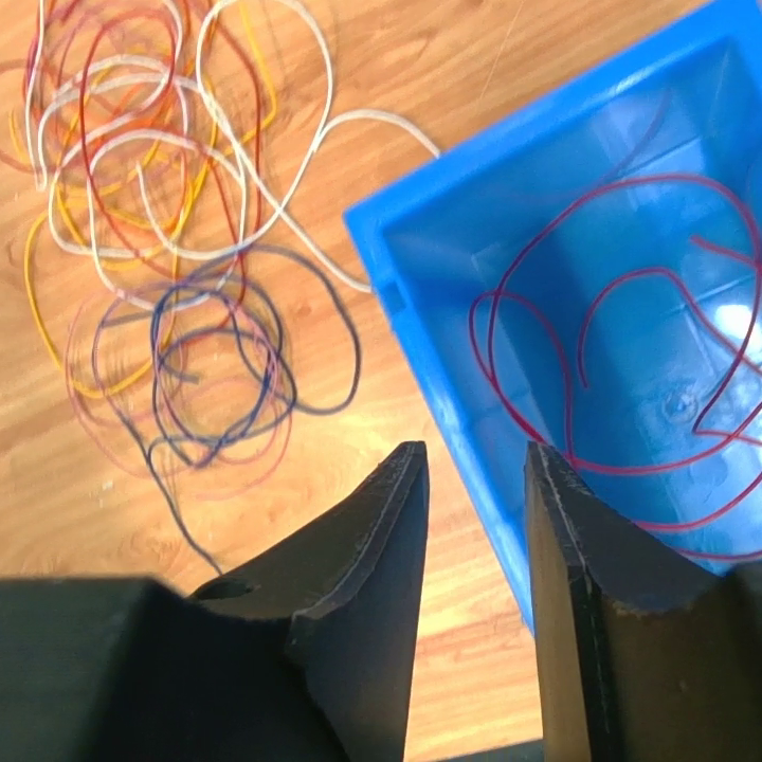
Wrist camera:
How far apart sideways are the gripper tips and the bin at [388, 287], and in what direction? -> Seen from the wrist camera, the bin at [388, 287] is offset from the fingertips by 0.031m left.
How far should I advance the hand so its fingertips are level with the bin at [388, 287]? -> For the fingertips to be even with the bin at [388, 287], the arm must advance 0.099m.
